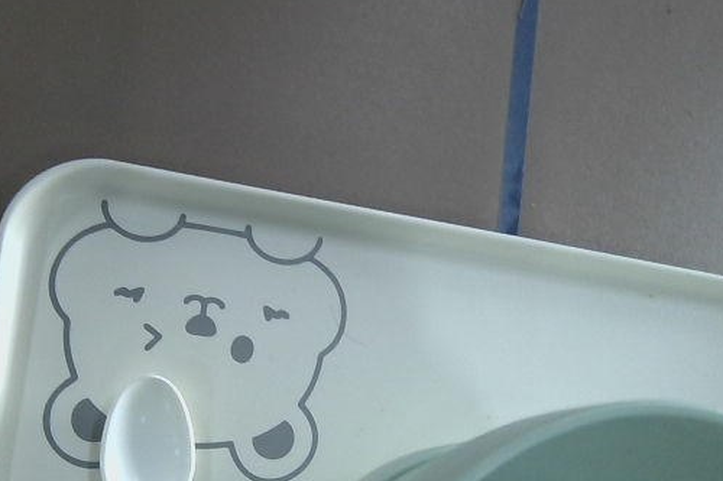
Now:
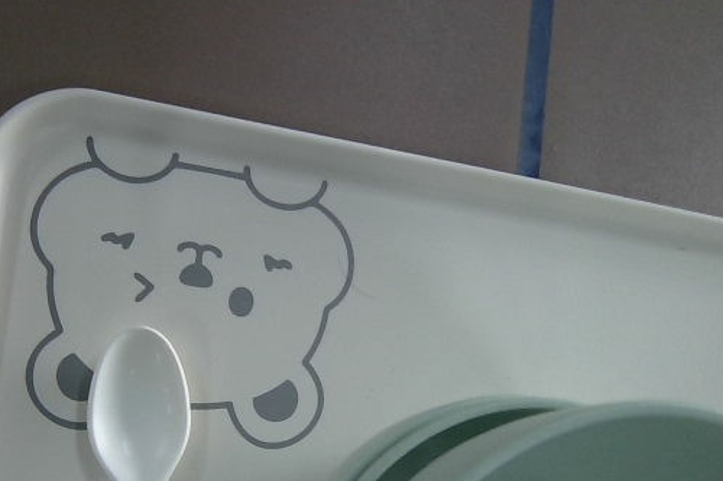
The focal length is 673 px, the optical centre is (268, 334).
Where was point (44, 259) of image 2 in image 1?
[61, 312]
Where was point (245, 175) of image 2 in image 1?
[246, 233]
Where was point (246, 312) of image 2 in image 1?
[247, 359]
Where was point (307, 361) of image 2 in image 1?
[302, 403]
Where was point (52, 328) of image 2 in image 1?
[68, 375]
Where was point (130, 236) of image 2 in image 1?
[141, 290]
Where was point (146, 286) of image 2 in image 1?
[155, 336]
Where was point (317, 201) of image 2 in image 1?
[313, 256]
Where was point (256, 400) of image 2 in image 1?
[255, 440]
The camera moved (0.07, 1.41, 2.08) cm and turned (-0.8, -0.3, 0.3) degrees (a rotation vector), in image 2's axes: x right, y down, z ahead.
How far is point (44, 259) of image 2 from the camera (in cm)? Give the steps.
In image 1: (61, 312)
Lens distortion: small
With the camera's turn undone = (61, 312) rotated by (0.8, 0.3, -0.3) degrees = (65, 304)
Disparity in y = 304 - 259 = 45 px
Pixels from centre = 304 - 334 = -30 px
Depth = (focal length * move down - pixels from centre * move ahead) / disparity = (673 * 1.41 - (-30) * 2.08) / 45 = (948.93 - (-62.4)) / 45 = 1011.33 / 45 = 22.5 cm
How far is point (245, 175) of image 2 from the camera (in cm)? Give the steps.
In image 1: (246, 233)
Lens distortion: small
With the camera's turn undone = (246, 233) rotated by (0.8, 0.3, -0.3) degrees = (249, 223)
Disparity in y = 223 - 175 = 48 px
Pixels from centre = 223 - 334 = -111 px
Depth = (focal length * move down - pixels from centre * move ahead) / disparity = (673 * 1.41 - (-111) * 2.08) / 48 = (948.93 - (-230.88)) / 48 = 1179.81 / 48 = 24.6 cm
